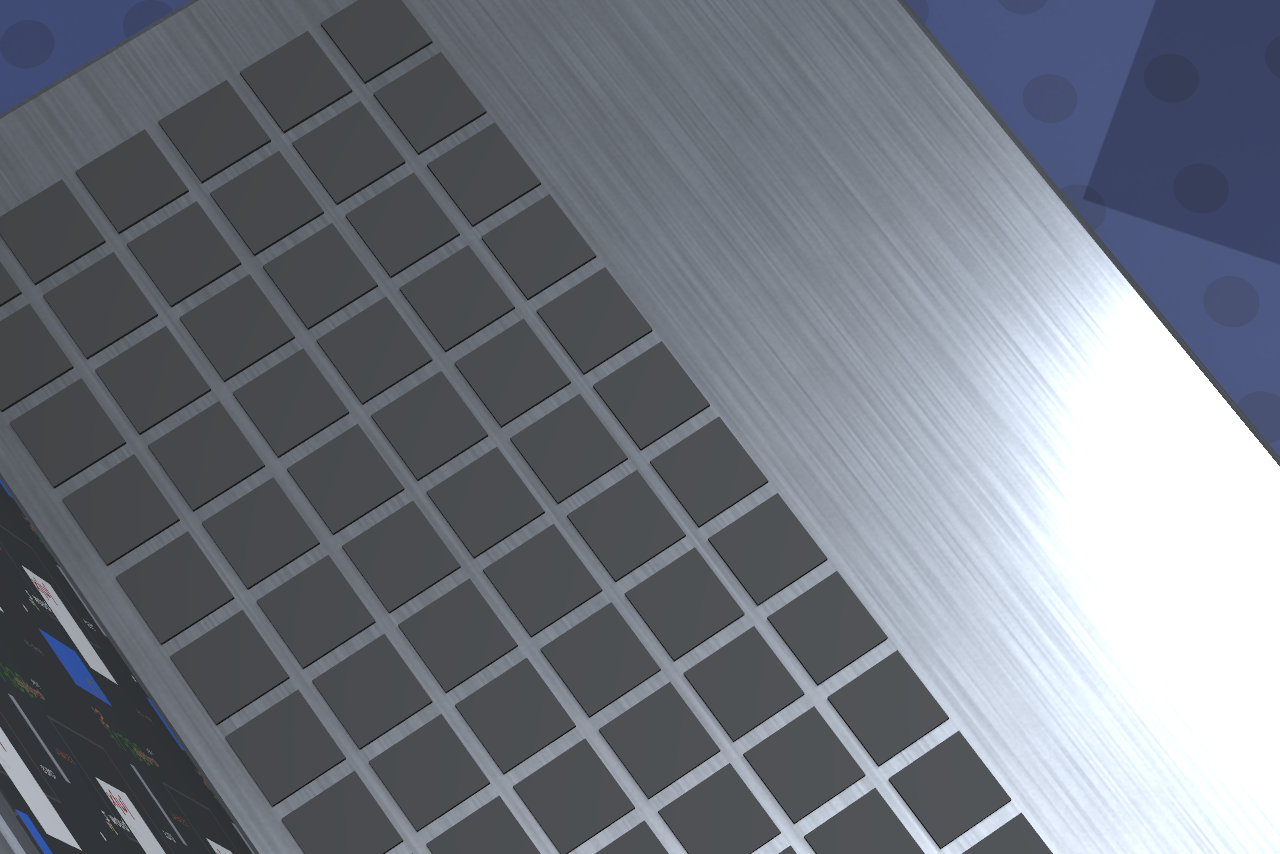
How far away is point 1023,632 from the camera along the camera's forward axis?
27.60 inches

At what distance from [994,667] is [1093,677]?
18 millimetres

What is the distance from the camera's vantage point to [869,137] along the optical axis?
0.740m

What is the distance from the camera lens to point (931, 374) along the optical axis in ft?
2.365

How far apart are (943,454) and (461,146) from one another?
113mm

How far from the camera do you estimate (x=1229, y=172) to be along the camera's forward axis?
2.461 feet

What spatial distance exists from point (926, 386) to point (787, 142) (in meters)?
0.058

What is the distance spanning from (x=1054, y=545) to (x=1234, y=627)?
37mm

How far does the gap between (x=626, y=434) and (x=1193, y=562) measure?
0.358ft

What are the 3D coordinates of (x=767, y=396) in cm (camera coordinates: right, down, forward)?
(2.4, -0.6, 71.9)

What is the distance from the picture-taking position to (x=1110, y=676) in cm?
69.8

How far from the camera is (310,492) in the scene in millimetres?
711

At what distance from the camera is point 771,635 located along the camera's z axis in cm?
70.1

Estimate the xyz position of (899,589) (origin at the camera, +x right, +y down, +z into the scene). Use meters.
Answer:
(0.048, 0.030, 0.704)

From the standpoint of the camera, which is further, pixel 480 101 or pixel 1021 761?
pixel 480 101

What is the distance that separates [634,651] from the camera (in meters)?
0.699

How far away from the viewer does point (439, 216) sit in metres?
0.733

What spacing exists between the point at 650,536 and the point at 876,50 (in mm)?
112

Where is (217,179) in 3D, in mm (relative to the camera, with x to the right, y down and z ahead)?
(-82, -48, 737)
